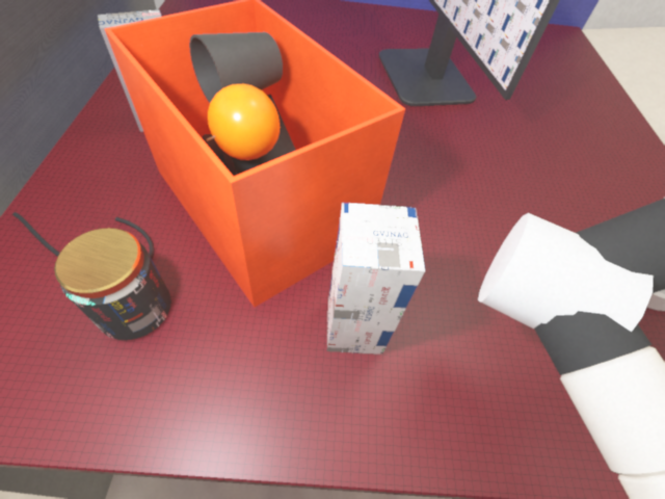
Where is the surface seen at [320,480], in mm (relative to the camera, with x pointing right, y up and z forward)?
(-12, -233, 381)

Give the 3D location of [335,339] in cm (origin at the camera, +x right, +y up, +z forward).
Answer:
(0.3, -10.2, 43.0)

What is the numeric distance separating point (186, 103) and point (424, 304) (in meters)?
0.45

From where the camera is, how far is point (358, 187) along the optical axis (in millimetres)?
443

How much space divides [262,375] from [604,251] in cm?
35.7

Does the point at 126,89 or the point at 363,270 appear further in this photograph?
the point at 126,89

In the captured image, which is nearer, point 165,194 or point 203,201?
point 203,201

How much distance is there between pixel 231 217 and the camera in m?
0.36

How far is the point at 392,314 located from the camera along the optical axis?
0.38 metres

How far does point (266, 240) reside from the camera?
0.40m

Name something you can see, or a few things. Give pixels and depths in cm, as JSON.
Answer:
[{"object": "cup", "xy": [235, 60], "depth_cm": 44.5}, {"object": "monitor", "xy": [486, 40], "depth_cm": 61.6}, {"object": "jar", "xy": [113, 283], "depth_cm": 36.6}, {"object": "box", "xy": [372, 276], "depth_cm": 32.0}]

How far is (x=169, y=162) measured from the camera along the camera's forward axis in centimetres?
49.8

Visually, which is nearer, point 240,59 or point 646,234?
point 646,234

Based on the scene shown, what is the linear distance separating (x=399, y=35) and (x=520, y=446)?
0.94 m

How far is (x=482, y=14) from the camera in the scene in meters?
0.62

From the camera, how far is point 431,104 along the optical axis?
0.79 meters

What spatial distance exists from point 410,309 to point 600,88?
0.79 m

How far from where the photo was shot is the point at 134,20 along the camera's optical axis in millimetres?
548
